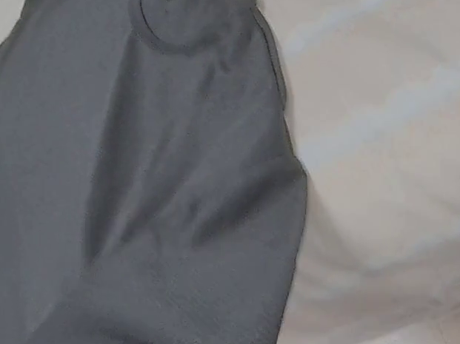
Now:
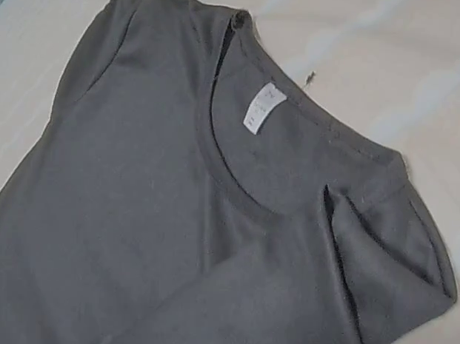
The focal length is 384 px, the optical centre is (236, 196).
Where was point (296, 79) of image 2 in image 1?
out of view
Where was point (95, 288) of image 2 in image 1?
[41, 122]
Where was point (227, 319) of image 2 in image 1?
[131, 113]
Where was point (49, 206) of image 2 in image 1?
[12, 78]
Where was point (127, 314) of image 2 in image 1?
[62, 132]
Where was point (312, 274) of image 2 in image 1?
[189, 73]
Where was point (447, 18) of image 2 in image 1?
out of view
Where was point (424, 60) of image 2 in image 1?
out of view
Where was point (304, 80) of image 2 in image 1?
out of view
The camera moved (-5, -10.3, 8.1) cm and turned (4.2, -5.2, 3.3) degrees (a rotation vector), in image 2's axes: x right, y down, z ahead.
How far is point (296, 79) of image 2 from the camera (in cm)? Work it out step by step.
Same point in image 1: out of view, so can't triangulate
Depth ~ 23.8 cm
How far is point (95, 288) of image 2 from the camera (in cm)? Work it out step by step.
Same point in image 1: (41, 122)
Lens distortion: too large to triangulate
Depth ~ 27.4 cm
